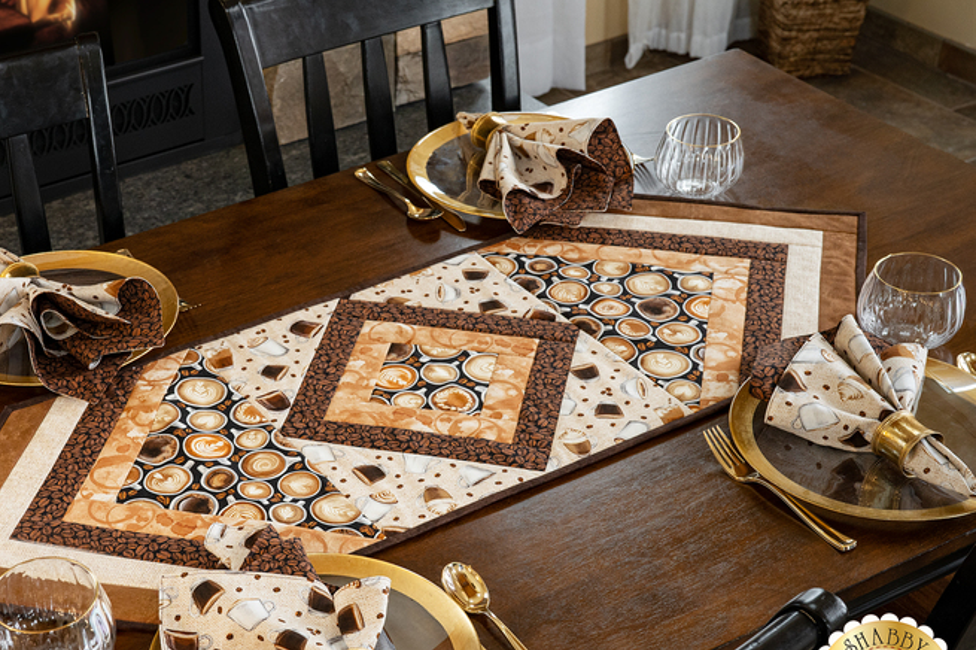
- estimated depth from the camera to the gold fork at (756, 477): 173cm.
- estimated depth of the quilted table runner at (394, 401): 185cm.
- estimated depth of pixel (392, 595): 162cm.
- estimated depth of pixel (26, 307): 186cm.
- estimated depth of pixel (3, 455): 179cm.
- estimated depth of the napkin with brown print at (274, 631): 155cm.
